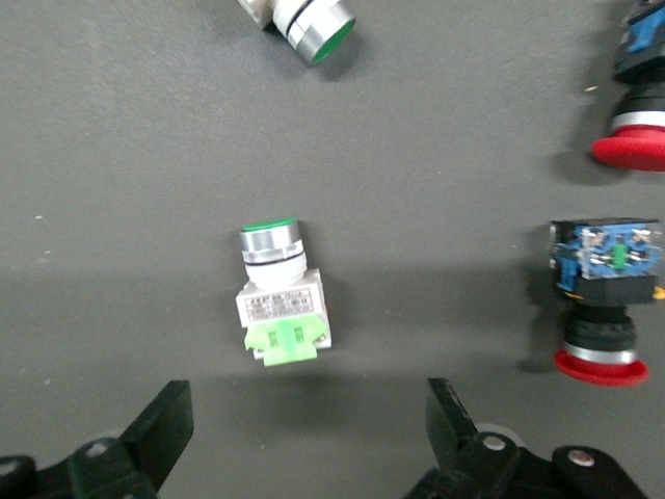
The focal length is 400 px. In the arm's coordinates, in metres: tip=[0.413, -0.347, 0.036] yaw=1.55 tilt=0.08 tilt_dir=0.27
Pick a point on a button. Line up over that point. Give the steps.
Button: at (281, 301)
Going straight down, the gripper lands at: (313, 358)
Error right in the image ≈ -0.012 m
Error up in the image ≈ 0.040 m
Image right, in the arm's axes = (cos(yaw), sin(yaw)) = (cos(1.55), sin(1.55)) = (0.021, 1.000)
Image up, in the arm's axes = (-sin(yaw), cos(yaw)) = (-1.000, 0.021)
Move = error right × image right + error up × image up = -0.012 × (0.021, 1.000) + 0.040 × (-1.000, 0.021) = (-0.040, -0.011) m
Target = tip + move = (0.413, -0.347) + (-0.040, -0.011) = (0.373, -0.358) m
Length of the move = √((-0.040)² + (-0.011)²) = 0.041 m
Lined up before moving (within 0.02 m)? 0.041 ≥ 0.02, so no
